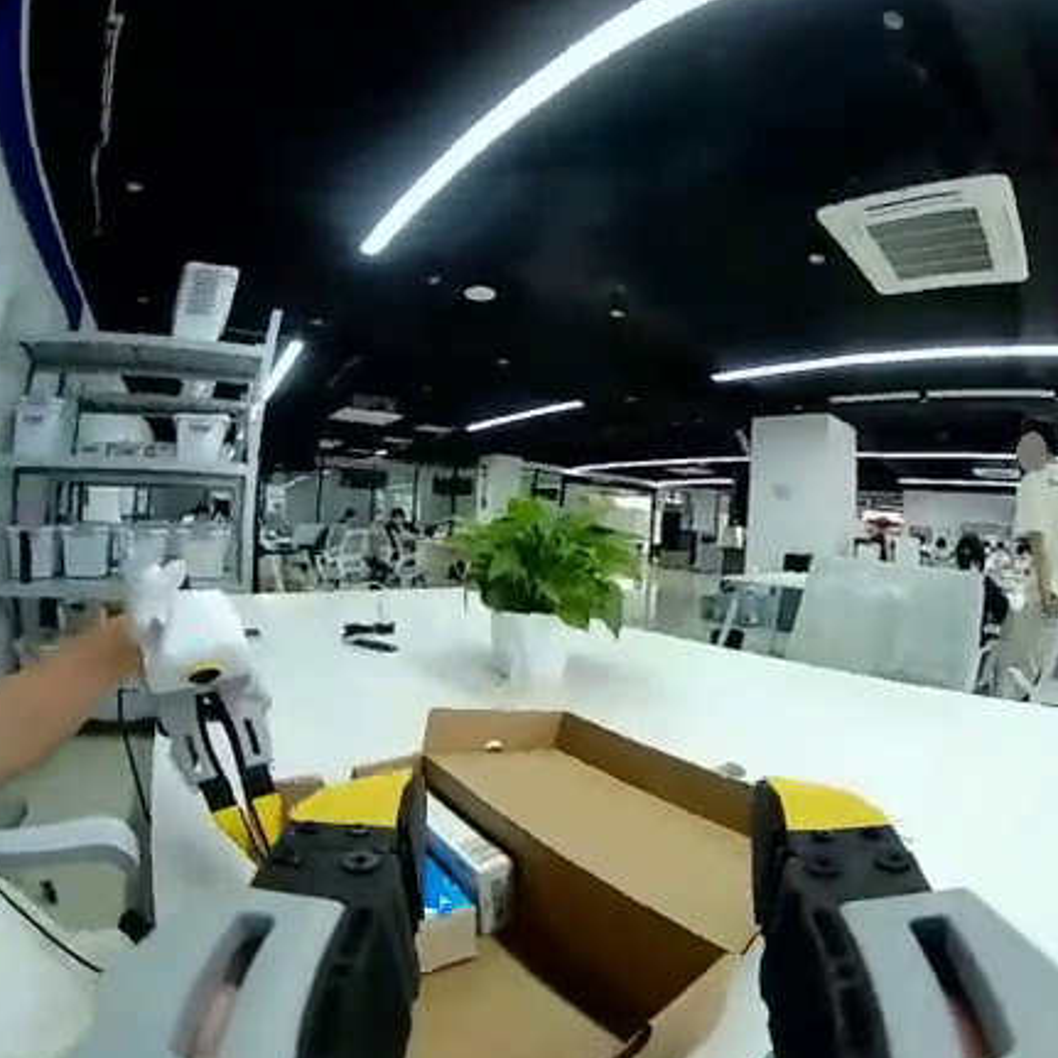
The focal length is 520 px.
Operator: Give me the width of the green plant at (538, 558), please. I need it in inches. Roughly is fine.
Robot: 7 inches
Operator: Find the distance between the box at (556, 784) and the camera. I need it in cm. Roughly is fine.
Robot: Roughly 38 centimeters.
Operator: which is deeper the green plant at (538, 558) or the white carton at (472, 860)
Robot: The green plant, I'd say.
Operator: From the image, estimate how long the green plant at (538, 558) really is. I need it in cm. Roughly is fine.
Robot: I make the green plant at (538, 558) about 30 centimeters.
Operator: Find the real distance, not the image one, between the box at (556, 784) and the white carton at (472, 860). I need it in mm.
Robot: I'd say 116 millimeters.
